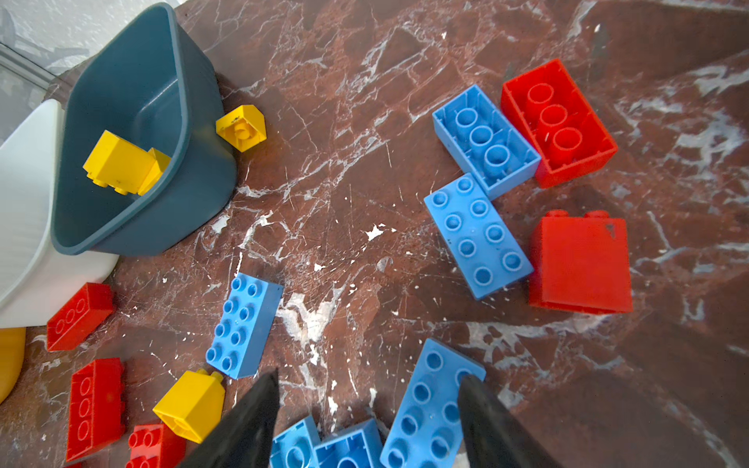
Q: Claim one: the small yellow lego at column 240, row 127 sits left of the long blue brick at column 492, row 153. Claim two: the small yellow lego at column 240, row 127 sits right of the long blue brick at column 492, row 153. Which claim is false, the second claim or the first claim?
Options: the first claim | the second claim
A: the second claim
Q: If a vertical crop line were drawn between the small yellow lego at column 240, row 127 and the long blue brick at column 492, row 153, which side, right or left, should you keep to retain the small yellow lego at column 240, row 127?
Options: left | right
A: left
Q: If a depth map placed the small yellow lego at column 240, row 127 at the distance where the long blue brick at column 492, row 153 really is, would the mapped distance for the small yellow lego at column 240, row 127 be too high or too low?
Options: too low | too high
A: too low
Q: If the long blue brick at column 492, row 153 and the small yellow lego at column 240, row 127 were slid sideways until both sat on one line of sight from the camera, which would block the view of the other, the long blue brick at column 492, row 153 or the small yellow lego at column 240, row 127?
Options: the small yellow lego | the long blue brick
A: the long blue brick
